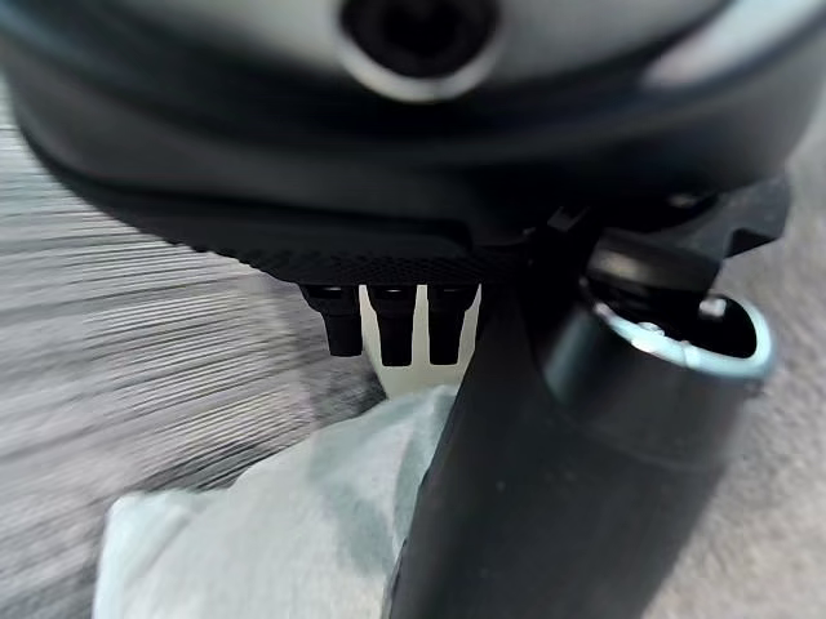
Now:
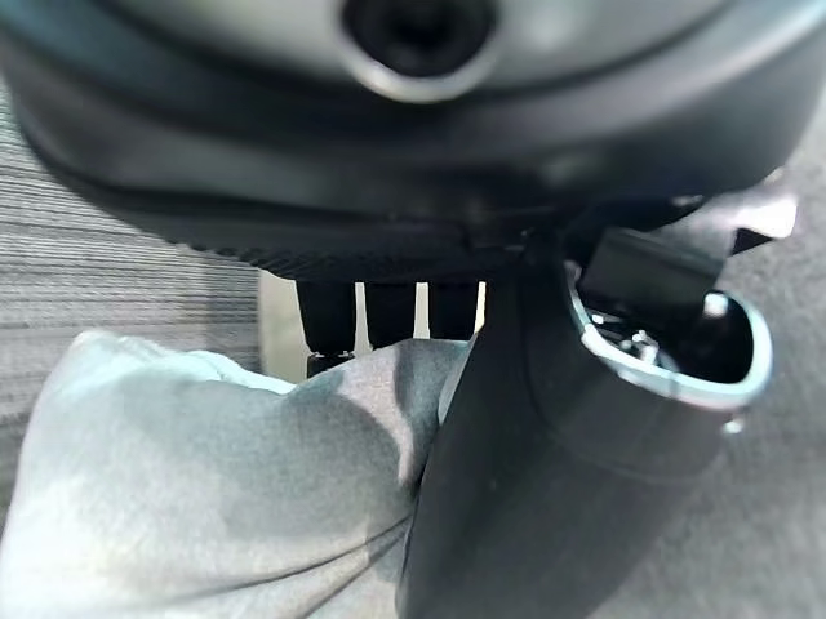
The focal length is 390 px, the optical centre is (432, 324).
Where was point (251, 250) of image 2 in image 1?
on the gripper
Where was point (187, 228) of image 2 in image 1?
on the gripper
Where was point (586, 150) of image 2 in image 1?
moved
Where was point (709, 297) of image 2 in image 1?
on the gripper
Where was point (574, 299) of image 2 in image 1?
moved
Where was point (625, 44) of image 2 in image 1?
moved
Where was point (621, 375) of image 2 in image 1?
moved
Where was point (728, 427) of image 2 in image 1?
on the gripper
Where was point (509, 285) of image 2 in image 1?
on the gripper
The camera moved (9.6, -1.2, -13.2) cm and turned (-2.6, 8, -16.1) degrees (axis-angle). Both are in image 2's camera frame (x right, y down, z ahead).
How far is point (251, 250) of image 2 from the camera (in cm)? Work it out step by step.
In image 1: it moves with the camera, so can't triangulate
Depth ≈ 6.9 cm
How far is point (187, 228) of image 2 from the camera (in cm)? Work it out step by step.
In image 1: it moves with the camera, so can't triangulate
Depth ≈ 6.0 cm
